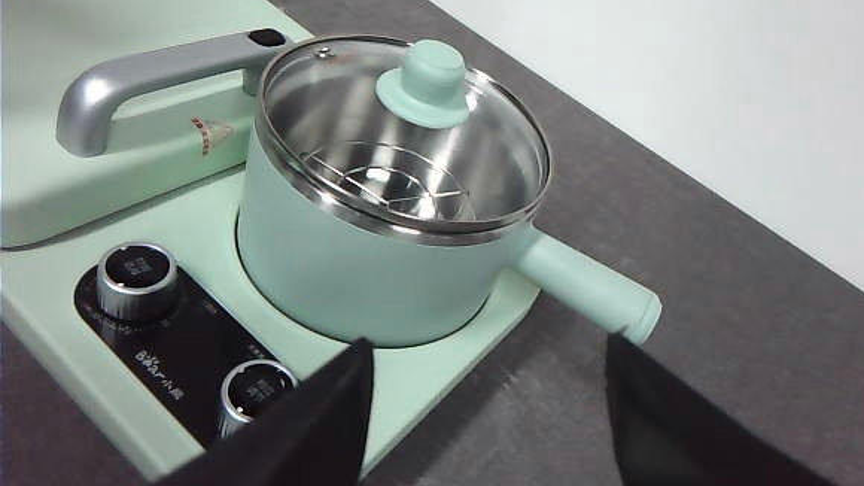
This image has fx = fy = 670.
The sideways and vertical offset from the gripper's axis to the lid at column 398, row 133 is 5.3 cm left and 3.6 cm down.
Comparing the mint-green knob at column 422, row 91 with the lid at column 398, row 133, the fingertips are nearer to the mint-green knob.
